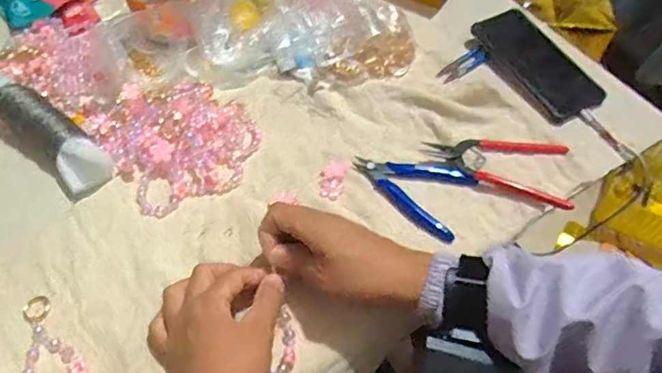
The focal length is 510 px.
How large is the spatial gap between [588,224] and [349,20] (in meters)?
0.729

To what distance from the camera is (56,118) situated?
52.5 centimetres

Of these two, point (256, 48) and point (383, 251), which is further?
point (256, 48)

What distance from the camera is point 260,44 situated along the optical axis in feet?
1.869

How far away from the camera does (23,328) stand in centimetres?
43.0

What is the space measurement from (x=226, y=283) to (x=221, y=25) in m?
0.330

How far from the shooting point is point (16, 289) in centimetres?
45.0

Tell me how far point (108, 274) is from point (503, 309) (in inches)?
13.18

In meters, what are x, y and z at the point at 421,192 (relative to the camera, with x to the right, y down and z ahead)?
(0.089, 0.006, 0.500)

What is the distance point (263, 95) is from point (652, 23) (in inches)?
37.32

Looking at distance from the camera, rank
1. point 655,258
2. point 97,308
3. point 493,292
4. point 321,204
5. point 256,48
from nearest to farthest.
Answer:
point 493,292 < point 97,308 < point 321,204 < point 256,48 < point 655,258

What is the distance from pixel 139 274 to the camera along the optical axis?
0.457m

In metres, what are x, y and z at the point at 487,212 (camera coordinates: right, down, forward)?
(0.151, 0.025, 0.492)

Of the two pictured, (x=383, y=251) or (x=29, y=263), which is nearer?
(x=383, y=251)

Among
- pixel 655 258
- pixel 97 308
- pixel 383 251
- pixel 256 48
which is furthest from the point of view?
pixel 655 258

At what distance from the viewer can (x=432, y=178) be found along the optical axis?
0.510m

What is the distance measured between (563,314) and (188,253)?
314 mm

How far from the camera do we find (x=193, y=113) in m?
0.529

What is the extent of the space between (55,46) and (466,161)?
497mm

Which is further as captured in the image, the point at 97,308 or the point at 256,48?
the point at 256,48

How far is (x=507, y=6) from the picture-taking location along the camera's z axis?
653mm

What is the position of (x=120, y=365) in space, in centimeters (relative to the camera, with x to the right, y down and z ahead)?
(-17.0, 14.4, 41.1)

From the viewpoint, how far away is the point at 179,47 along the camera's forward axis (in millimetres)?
588
